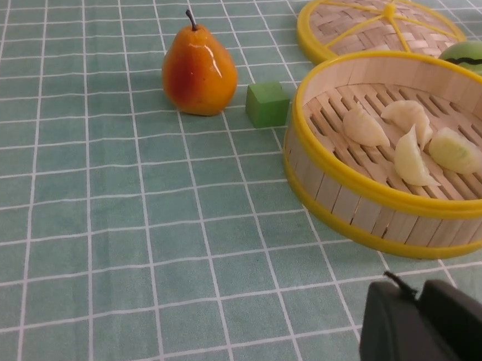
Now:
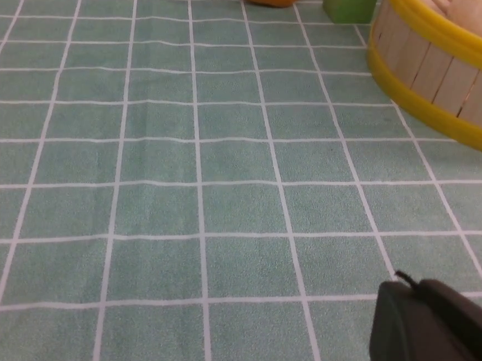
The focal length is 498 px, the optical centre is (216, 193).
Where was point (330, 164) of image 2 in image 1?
[257, 274]
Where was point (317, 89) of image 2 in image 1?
[244, 200]
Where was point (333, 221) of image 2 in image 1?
[260, 329]
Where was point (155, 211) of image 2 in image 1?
[124, 339]
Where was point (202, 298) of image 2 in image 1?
out of view
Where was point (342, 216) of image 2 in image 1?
[267, 323]
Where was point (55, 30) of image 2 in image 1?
[20, 161]
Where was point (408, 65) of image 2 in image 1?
[311, 183]
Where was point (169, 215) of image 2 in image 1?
[135, 341]
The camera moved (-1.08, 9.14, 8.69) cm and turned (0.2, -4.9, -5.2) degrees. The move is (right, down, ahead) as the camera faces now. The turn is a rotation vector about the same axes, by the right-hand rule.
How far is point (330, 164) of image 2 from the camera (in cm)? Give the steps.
Same point in image 1: (257, 274)
Lens distortion: small
With the camera's turn undone = (257, 274) rotated by (-0.2, 4.9, 5.2) degrees = (293, 282)
Shift in y = 282 - 164 = 118 px
Pixels from centre = 282 - 193 = 89 px
Depth = (focal length × move down - pixels from centre × move ahead) / shift = (498 × 9.14 - 89 × 8.69) / 118 = (4551.72 - 773.41) / 118 = 3778.31 / 118 = 32.0 cm
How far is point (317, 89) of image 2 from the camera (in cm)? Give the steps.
Same point in image 1: (244, 200)
Lens distortion: small
With the camera's turn undone = (244, 200) rotated by (-0.2, 4.9, 5.2) degrees = (286, 206)
Shift in y = 206 - 89 = 117 px
Pixels from centre = 206 - 193 = 13 px
Depth = (focal length × move down - pixels from centre × move ahead) / shift = (498 × 9.14 - 13 × 8.69) / 117 = (4551.72 - 112.97) / 117 = 4438.75 / 117 = 37.9 cm
